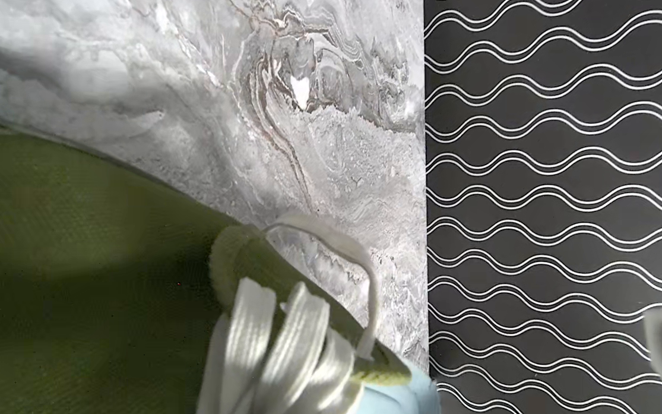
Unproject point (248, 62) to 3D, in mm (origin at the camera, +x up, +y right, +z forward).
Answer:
(64, -40, 193)

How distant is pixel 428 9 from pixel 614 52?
214 millimetres

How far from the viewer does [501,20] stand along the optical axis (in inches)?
20.13

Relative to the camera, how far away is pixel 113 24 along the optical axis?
0.433 feet

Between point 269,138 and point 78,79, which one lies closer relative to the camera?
point 78,79

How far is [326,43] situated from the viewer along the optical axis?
0.876 ft

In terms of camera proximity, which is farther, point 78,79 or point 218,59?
point 218,59

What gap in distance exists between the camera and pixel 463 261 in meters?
0.58

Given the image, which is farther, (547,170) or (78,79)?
(547,170)

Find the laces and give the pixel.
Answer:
(272, 370)

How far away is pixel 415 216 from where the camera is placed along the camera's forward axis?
47.0 centimetres

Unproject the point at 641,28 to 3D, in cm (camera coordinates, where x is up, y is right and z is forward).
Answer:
(17.4, 32.8, 45.9)

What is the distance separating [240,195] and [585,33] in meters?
0.47

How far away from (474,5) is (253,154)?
0.44 metres

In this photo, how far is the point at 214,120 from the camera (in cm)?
17.3

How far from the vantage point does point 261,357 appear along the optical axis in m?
0.08

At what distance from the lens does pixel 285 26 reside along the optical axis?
22.2 centimetres

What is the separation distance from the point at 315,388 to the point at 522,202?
51.8 centimetres
